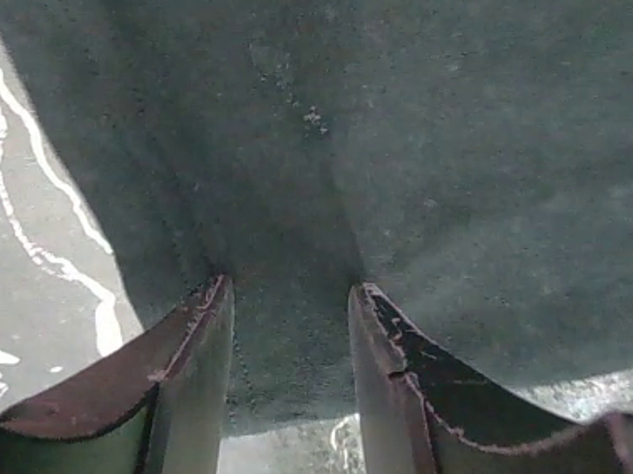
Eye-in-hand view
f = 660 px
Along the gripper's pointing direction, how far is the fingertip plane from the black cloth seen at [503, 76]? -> 2.6 cm
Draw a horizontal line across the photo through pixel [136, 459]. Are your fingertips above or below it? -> above
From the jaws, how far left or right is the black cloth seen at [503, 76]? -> right by 4.3 cm
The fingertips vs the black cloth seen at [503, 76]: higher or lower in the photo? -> lower
